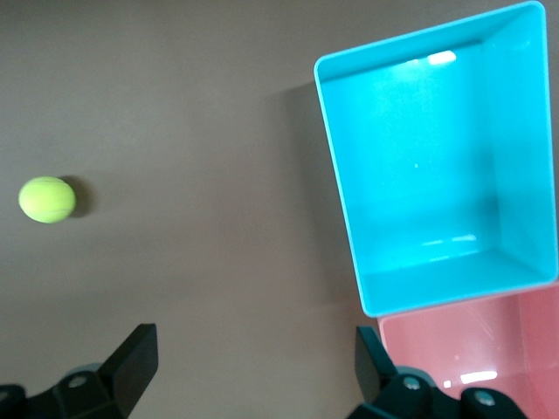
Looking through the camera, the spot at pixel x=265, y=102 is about 47 centimetres away.
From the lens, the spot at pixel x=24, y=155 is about 51 centimetres away.
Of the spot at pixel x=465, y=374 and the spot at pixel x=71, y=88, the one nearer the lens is the spot at pixel x=71, y=88.
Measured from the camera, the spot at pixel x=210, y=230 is 52 centimetres away.
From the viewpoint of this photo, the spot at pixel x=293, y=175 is 50 centimetres away.
